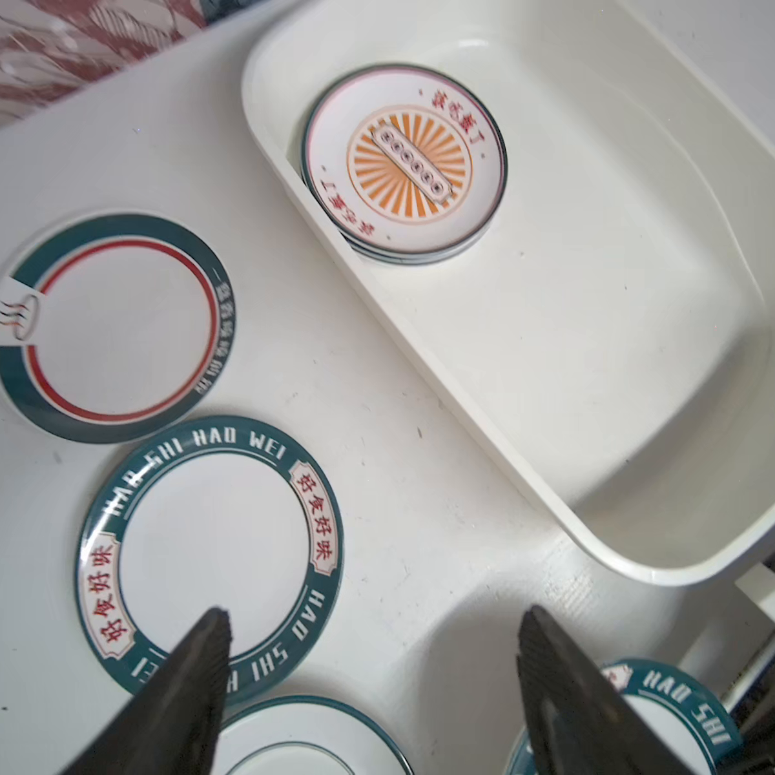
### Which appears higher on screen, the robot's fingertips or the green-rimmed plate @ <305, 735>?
the robot's fingertips

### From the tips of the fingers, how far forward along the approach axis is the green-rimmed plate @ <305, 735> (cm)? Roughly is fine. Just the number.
10

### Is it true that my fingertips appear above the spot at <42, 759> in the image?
yes

